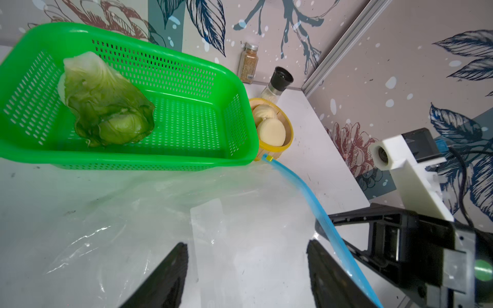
From where the fingers are now, what move reaches the cabbage at (112, 109)? Give all three directions.
(A) 203 mm to the left, then 21 mm up, then 199 mm forward (B) 203 mm to the right, then 21 mm up, then 199 mm forward (C) 203 mm to the right, then 21 mm down, then 199 mm forward (D) 203 mm to the left, then 21 mm down, then 199 mm forward
A
Should the end effector go left or right so it's aligned with the green basket at (204, 134)?
(A) left (B) right
A
If I'm looking through this camera, how far away is the green basket at (204, 134)?
(A) 428 mm (B) 104 mm (C) 211 mm
A
